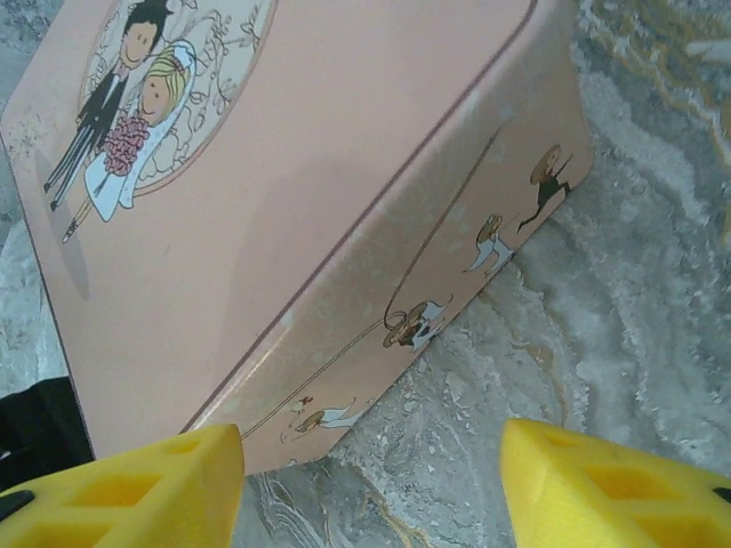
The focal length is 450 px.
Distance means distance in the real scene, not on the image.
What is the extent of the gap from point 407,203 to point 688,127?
110mm

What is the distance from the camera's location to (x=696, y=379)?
0.131m

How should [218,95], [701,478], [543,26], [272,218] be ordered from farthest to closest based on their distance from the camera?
[218,95]
[272,218]
[543,26]
[701,478]

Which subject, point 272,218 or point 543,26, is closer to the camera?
point 543,26

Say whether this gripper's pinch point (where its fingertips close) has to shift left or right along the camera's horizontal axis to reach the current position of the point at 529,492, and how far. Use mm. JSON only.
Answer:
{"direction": "right", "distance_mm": 28}

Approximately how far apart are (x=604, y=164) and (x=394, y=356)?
100mm

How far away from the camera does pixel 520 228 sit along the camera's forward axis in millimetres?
153

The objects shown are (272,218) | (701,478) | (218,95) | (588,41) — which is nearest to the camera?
(701,478)

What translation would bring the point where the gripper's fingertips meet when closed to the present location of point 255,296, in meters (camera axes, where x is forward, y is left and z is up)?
(0.018, 0.029, 0.030)

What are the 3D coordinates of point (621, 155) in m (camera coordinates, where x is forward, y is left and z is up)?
(0.153, -0.088, 0.041)

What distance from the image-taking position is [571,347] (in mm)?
150

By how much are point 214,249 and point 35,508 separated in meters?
0.074

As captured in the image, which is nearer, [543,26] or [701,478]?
[701,478]

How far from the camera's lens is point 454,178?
10.6cm

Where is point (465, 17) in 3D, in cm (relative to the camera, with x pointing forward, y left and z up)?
(9.6, -2.1, 5.6)

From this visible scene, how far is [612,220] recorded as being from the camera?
151 millimetres

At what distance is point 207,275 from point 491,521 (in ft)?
0.414

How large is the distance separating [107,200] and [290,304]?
0.099 m

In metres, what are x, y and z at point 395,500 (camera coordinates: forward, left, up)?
(0.174, -0.011, -0.089)

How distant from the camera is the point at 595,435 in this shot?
0.142 m

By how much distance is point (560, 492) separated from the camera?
67 mm

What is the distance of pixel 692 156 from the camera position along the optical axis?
14.1cm

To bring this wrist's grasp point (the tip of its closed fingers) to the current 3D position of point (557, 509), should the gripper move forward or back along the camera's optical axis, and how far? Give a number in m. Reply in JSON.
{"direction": "back", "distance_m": 0.025}

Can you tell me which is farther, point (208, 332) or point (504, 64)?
point (208, 332)

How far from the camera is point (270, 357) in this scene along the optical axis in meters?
0.107

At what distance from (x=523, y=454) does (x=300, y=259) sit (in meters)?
0.063

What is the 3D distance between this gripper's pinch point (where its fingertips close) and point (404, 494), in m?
0.094
